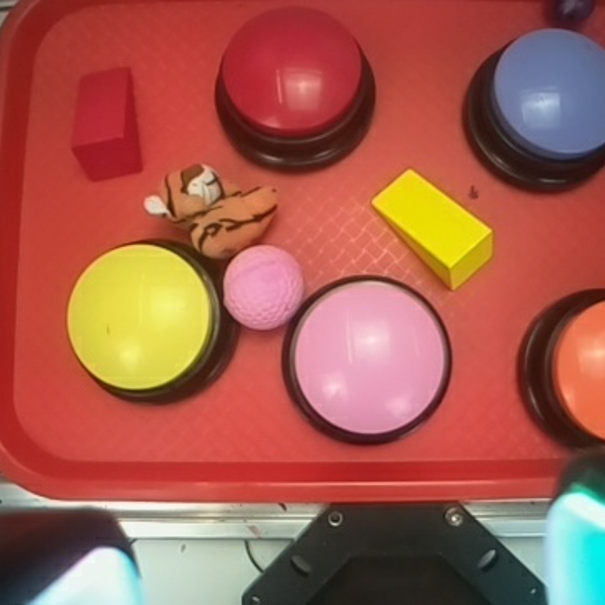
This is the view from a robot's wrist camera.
Suppose the picture is mirrored left-to-right. Is the yellow wedge then to the left or right of the yellow button at column 142, row 322? Format: JSON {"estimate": "left"}
Would moving the yellow button at column 142, row 322 leftward in the camera view bring it horizontally closer to the yellow wedge? Format: JSON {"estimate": "no"}
To list the red button at column 294, row 84 ahead of the red wedge block at column 107, row 122 when naming things across the image from one edge to the other, which edge, right or left, do you begin at? Format: JSON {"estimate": "right"}
Would the red wedge block at column 107, row 122 have to move leftward in the image to sit directly above or below the red button at column 294, row 84? Format: JSON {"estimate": "no"}
